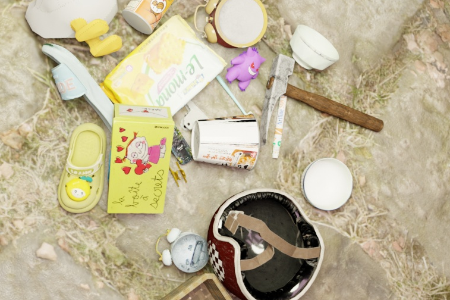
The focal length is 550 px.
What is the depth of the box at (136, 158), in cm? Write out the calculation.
Edges: (144, 106), (137, 213)
Real span across the view ≈ 21.8 cm
Span in pixels = sqrt((144 - 137)^2 + (213 - 106)^2) = 107 px
Distance = focal length * real span / span in pixels = 550 * 21.8 / 107 = 112.1 cm
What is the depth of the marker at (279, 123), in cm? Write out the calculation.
Edges: (283, 95), (275, 158)
Real span across the view ≈ 14.5 cm
Span in pixels = sqrt((283 - 275)^2 + (158 - 95)^2) = 64 px
Distance = focal length * real span / span in pixels = 550 * 14.5 / 64 = 124.6 cm
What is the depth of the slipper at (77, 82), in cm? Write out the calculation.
Edges: (43, 44), (109, 131)
Real span across the view ≈ 22.5 cm
Span in pixels = sqrt((109 - 43)^2 + (131 - 44)^2) = 109 px
Distance = focal length * real span / span in pixels = 550 * 22.5 / 109 = 113.5 cm
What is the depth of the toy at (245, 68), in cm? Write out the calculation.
Edges: (256, 48), (228, 82)
Real span across the view ≈ 9.7 cm
Span in pixels = sqrt((256 - 228)^2 + (82 - 48)^2) = 44 px
Distance = focal length * real span / span in pixels = 550 * 9.7 / 44 = 121.2 cm
